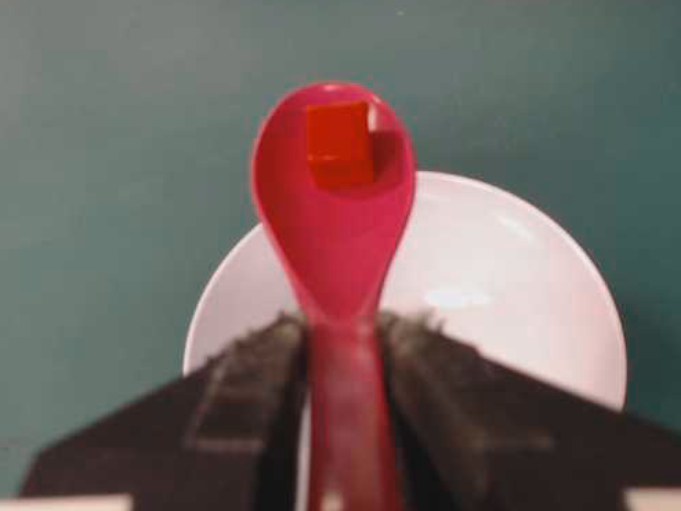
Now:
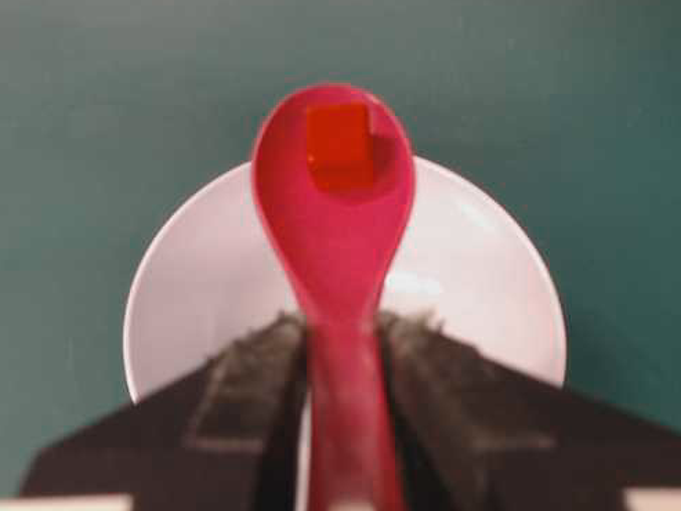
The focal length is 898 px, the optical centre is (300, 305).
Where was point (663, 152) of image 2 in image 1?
out of view
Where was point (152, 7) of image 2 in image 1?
[176, 79]
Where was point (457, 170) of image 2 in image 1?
[494, 178]
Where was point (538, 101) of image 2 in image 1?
[564, 95]
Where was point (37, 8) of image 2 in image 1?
[71, 101]
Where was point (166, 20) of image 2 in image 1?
[191, 88]
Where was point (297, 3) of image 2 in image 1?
[312, 48]
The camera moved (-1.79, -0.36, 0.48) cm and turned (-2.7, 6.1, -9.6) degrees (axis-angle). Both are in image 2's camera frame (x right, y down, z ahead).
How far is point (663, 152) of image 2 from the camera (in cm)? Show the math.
In image 1: out of view, so can't triangulate
Estimated depth ≈ 42.6 cm
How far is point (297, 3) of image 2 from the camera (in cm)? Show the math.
In image 1: (312, 48)
Lens distortion: small
With the camera's turn undone = (312, 48) rotated by (2.7, -6.1, 9.6) degrees = (263, -1)
Parallax in x = 263 - 297 = -34 px
Pixels from centre = 263 - 300 = -37 px
Depth = (focal length * move right - pixels from centre * move ahead) / parallax = (898 * (-1.79) - (-37) * 0.48) / (-34) = (-1607.42 - (-17.76)) / (-34) = -1589.66 / (-34) = 46.8 cm
